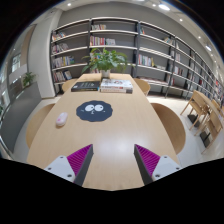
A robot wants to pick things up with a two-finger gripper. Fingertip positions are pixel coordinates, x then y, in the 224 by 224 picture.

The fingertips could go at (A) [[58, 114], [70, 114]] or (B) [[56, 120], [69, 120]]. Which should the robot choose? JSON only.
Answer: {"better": "B", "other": "slips"}

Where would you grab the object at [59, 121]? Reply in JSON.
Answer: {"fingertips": [[55, 124], [64, 126]]}

